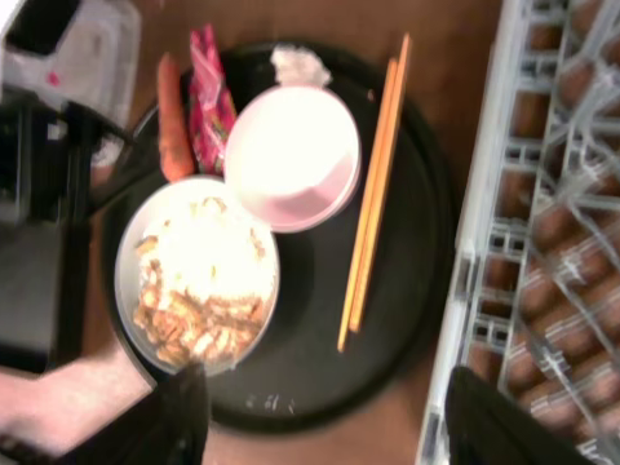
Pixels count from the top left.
Is the bowl at (293, 150) to the gripper's left or to its right?
Going by the photo, left.

Report the distance the bowl at (293, 150) lies ahead of the fingertips along the gripper's heading.
The bowl at (293, 150) is 319 millimetres ahead.

